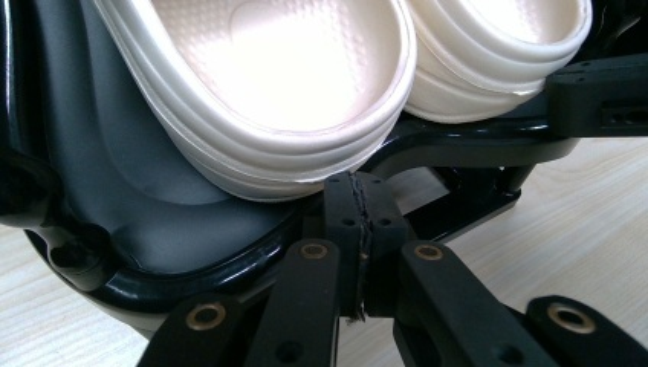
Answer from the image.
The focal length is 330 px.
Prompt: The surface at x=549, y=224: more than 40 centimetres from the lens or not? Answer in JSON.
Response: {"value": false}

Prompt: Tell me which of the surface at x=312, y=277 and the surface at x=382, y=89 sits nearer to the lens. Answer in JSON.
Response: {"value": "surface at x=312, y=277"}

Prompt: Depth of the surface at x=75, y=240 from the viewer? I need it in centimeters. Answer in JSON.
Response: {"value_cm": 9.4}

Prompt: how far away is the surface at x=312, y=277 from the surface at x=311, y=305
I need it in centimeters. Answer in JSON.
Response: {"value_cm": 0.8}

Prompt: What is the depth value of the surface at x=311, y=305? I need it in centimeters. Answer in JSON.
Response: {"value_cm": 5.7}

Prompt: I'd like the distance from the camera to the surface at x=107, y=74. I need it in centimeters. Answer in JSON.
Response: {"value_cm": 13.6}

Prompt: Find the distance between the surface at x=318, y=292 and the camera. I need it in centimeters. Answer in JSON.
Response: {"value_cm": 6.0}

